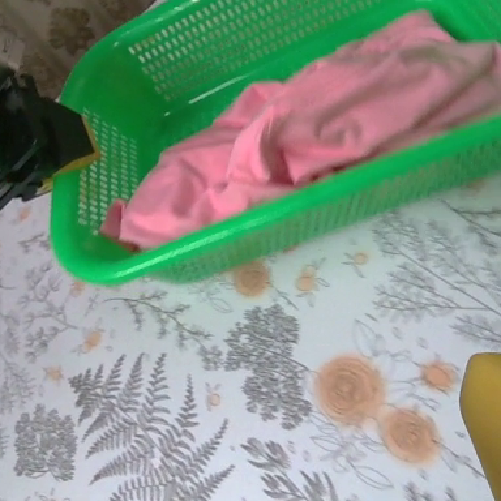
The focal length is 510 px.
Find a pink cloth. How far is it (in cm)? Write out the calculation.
Position in the image: (398, 86)
Endpoints: (140, 185), (499, 45)
Size in the image = √((499 - 140)² + (185 - 45)²) = 385 px
Real size ≈ 27.7 cm
Depth = focal length · real size / size in the image = 510 · 27.7 / 385 = 36.7 cm
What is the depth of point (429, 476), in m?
0.273
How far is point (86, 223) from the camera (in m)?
0.387
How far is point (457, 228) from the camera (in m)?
0.337
